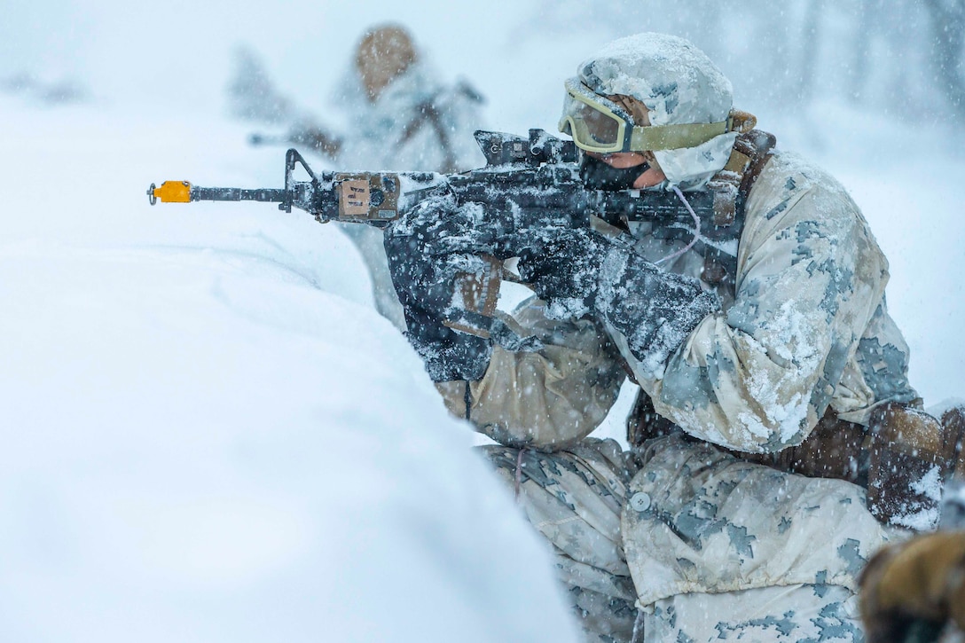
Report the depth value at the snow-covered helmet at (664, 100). around 2.3 metres
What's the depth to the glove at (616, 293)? around 2.3 metres
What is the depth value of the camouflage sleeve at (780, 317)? around 2.1 metres
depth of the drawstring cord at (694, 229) around 2.3 metres
